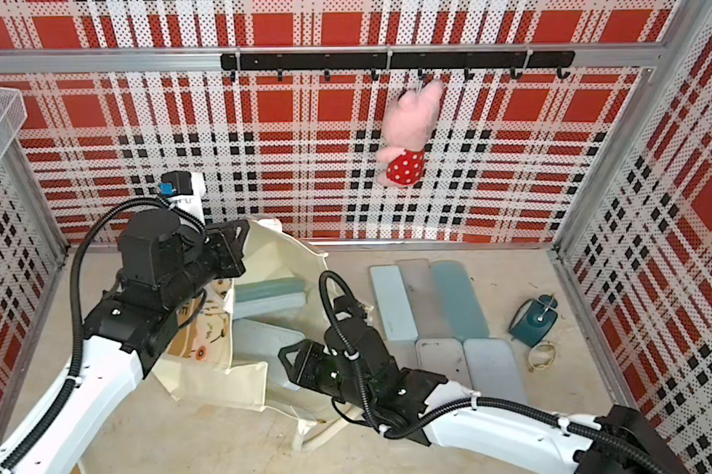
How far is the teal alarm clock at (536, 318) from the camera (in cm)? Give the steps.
Endpoints: (516, 338), (556, 298)
Actual size ~ 10.5 cm
Size in the image = sqrt((556 - 516)**2 + (338 - 298)**2) = 57 px
Focal length ~ 530 px
Distance = focal length * actual size / size in the image = 530 * 10.5 / 57 = 97.6 cm
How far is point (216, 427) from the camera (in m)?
0.952
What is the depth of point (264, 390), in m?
0.752
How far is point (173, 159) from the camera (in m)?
1.108
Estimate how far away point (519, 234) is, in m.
1.263
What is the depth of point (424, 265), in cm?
118.7
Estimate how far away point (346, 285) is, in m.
0.732
